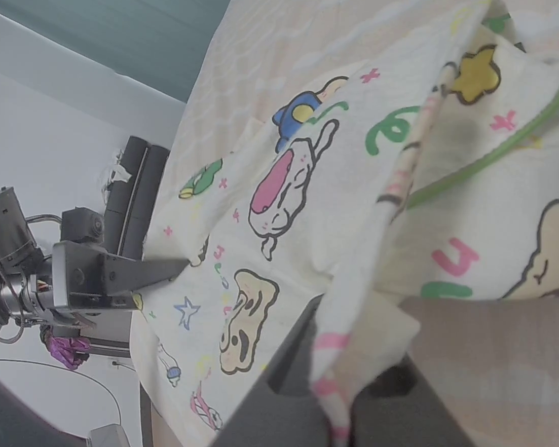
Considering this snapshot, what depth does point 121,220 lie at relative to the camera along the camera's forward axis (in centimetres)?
182.6

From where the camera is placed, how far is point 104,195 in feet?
6.169

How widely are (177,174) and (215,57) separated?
35.9 cm

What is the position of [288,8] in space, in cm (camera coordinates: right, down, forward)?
(0.0, -31.4, 30.7)

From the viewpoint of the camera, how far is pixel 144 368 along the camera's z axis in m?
0.475

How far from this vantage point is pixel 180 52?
1.578m

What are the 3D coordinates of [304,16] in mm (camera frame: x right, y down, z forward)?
(21, -244, 252)

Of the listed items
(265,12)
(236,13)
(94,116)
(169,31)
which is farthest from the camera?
(94,116)

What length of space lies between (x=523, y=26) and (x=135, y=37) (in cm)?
211.4

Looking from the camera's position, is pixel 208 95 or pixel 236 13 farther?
pixel 236 13

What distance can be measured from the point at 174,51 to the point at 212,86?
1.507m

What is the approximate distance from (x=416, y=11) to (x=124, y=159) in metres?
2.189

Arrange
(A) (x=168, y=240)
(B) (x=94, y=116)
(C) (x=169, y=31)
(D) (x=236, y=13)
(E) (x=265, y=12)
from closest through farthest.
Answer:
(A) (x=168, y=240) → (E) (x=265, y=12) → (D) (x=236, y=13) → (C) (x=169, y=31) → (B) (x=94, y=116)

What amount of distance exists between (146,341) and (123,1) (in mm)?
1822

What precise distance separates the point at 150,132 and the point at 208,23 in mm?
995

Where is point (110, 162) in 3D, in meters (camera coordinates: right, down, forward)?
(-1.345, -0.402, 1.897)

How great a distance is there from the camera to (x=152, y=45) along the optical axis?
59.34 inches

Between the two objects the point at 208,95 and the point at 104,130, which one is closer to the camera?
the point at 208,95

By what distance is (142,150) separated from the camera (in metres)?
1.947

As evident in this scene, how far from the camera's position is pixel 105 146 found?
186.7 cm

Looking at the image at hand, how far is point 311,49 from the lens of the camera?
218 millimetres

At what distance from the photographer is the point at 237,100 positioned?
0.352 m

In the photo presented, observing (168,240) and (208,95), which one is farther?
(208,95)
